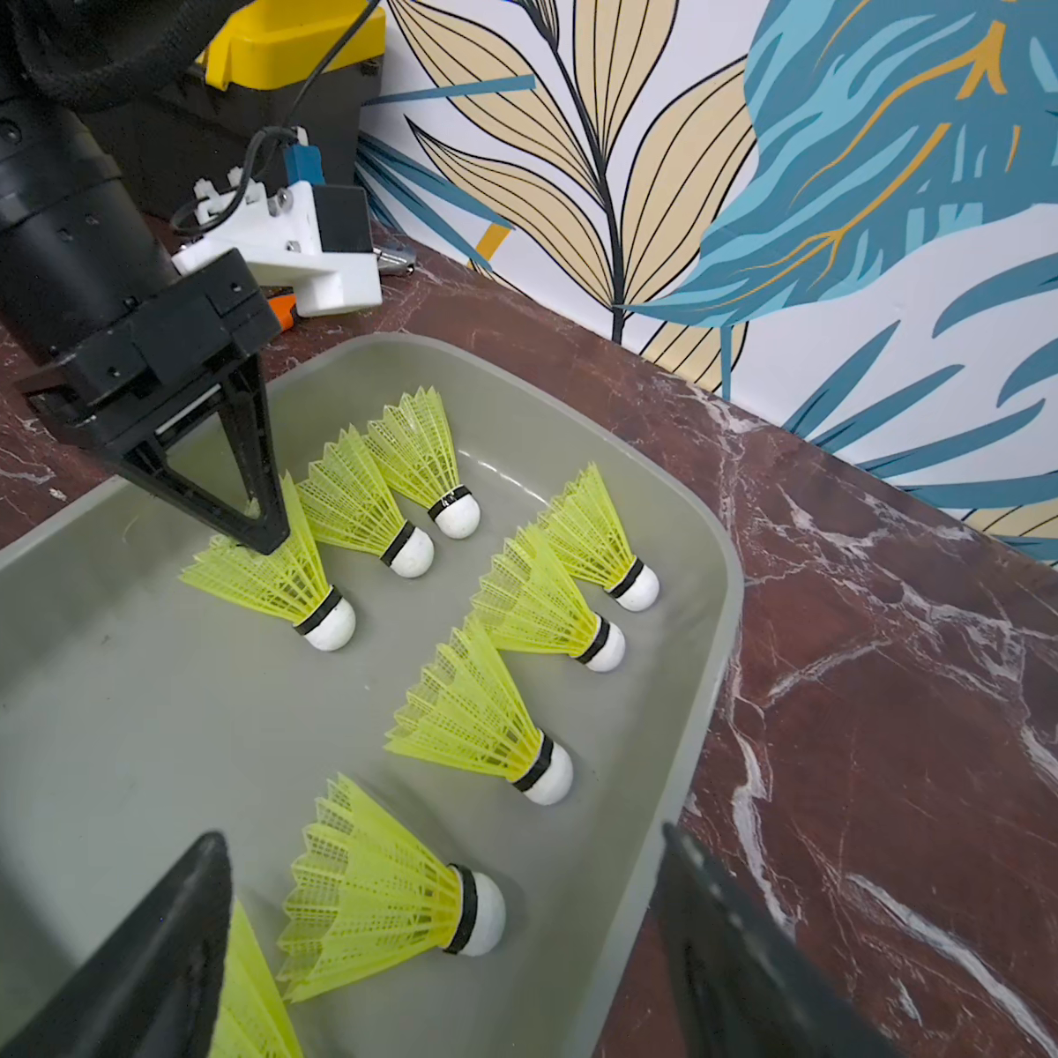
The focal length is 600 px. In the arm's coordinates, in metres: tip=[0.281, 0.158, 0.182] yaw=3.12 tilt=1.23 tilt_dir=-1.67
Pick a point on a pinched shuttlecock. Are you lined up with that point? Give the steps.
Pinched shuttlecock: pixel (286, 588)
Where the gripper would land, going straight down: (348, 1007)
Gap right in the picture ≈ -0.048 m
Gap up in the picture ≈ 0.139 m
Picture right, in the arm's axes = (cos(yaw), sin(yaw)) = (cos(3.12), sin(3.12)) = (-1.000, 0.022)
Picture up, in the arm's axes = (-sin(yaw), cos(yaw)) = (-0.022, -1.000)
Move = gap right × picture right + gap up × picture up = -0.048 × (-1.000, 0.022) + 0.139 × (-0.022, -1.000) = (0.045, -0.140) m
Target = tip + move = (0.281, 0.158) + (0.045, -0.140) = (0.326, 0.018) m
Distance to move = √(0.045² + (-0.140)²) = 0.147 m
Lined up (within 0.02 m)? 0.147 ≥ 0.02, so no
